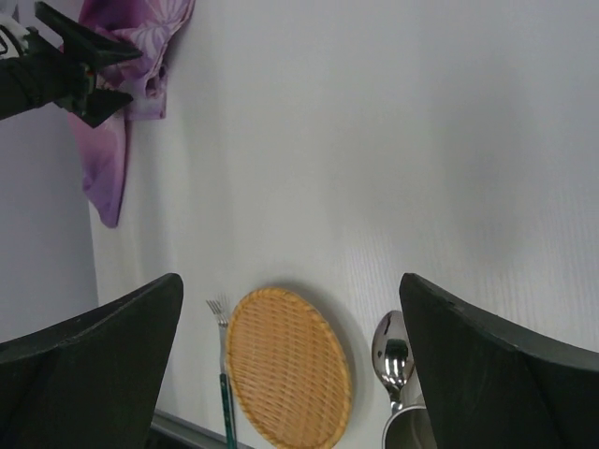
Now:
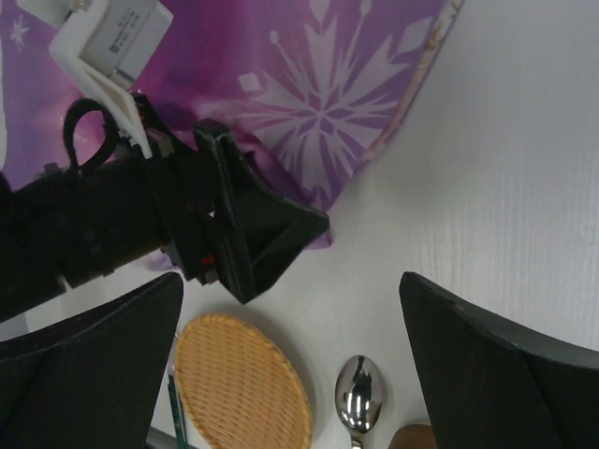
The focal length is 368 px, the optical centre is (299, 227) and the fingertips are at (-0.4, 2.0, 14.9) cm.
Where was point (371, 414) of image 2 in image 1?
[407, 371]
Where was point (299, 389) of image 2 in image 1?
[338, 349]
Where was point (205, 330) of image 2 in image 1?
[253, 308]
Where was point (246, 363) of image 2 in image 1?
[290, 337]
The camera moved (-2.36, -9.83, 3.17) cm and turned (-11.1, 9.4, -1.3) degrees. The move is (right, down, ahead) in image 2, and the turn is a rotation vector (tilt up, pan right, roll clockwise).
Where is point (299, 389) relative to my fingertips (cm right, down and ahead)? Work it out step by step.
In image 1: (338, 349)
Lens distortion: small
Corrected for the turn = (338, 349) rotated by (11.1, -9.4, 1.3) degrees = (275, 273)
Parallax in y = 273 − 389 = -116 px
Pixels from centre = 273 − 227 = 46 px
Depth = (focal length × move down − pixels from centre × move ahead) / parallax = (368 × (-9.83) − 46 × 3.17) / (-116) = (-3617.44 − 145.82) / (-116) = -3763.26 / (-116) = 32.4 cm
Right of the camera = (x − centre x) × depth / focal length = (299 − 299) × 32.4 / 368 = 0.0 cm
Down from the camera = (y − centre y) × depth / focal length = (389 − 227) × 32.4 / 368 = 14.3 cm
From the fingertips = (right, down, depth) − fingertips = (0.0, 14.3, 32.4) − (-0.4, 2.0, 14.9) = (0.4, 12.3, 17.5) cm
Would closing now pinch that exact spot? no
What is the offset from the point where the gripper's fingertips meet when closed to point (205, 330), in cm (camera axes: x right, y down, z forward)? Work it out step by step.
In image 1: (253, 308)
Lens distortion: small
Corrected for the turn = (253, 308) rotated by (11.1, -9.4, 1.3) degrees = (190, 235)
Parallax in y = 235 − 330 = -95 px
Pixels from centre = 235 − 227 = 8 px
Depth = (focal length × move down − pixels from centre × move ahead) / parallax = (368 × (-9.83) − 8 × 3.17) / (-95) = (-3617.44 − 25.36) / (-95) = -3642.8 / (-95) = 38.3 cm
Right of the camera = (x − centre x) × depth / focal length = (205 − 299) × 38.3 / 368 = -9.8 cm
Down from the camera = (y − centre y) × depth / focal length = (330 − 227) × 38.3 / 368 = 10.7 cm
From the fingertips = (right, down, depth) − fingertips = (-9.8, 10.7, 38.3) − (-0.4, 2.0, 14.9) = (-9.4, 8.7, 23.4) cm
Would closing now pinch that exact spot? no
